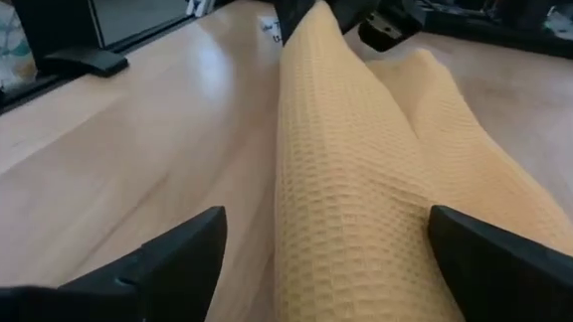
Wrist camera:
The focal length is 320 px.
> camera distance: point (525, 282) less than point (160, 114)?
[A] Yes
[B] No
A
> What is the Euclidean distance between point (160, 114) and point (444, 276)?
[A] 0.075 meters
[B] 0.176 meters
[C] 0.115 meters
B
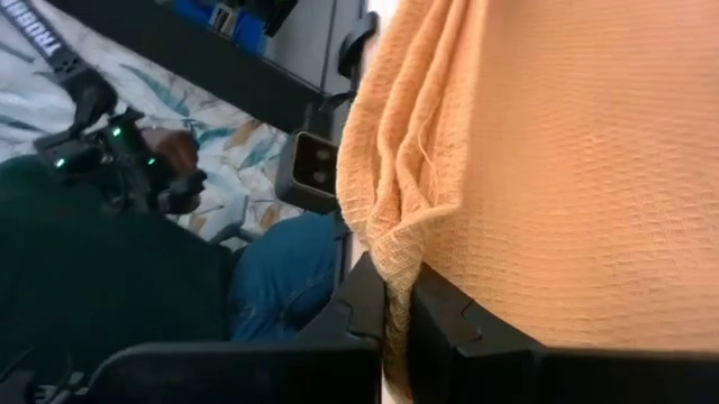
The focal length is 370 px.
> camera distance: point (273, 146) less than point (144, 17)?
[A] No
[B] Yes
A
> What is the Euclidean distance between point (160, 56) and point (594, 367)?
[A] 1.323 meters
[B] 1.919 meters
[C] 0.912 meters
[D] 2.783 meters
B
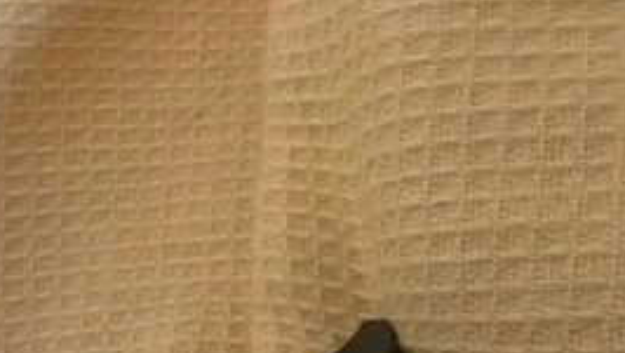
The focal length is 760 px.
> camera distance: point (106, 264) less than point (424, 41)?
[A] No
[B] Yes
A
> What is the Euclidean distance between point (372, 130) and point (271, 335)?
[A] 0.054 meters
[B] 0.018 meters
[C] 0.026 meters
[D] 0.037 meters
D
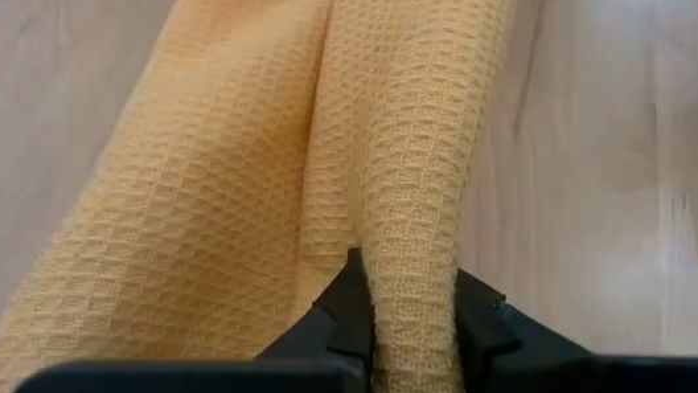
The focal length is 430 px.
> camera distance: point (370, 351) less than point (50, 90)?
[A] Yes
[B] No
A
> What is the Euclidean distance between point (82, 204) and point (641, 64)?
[A] 0.398 meters
[B] 0.260 meters
[C] 0.609 meters
B
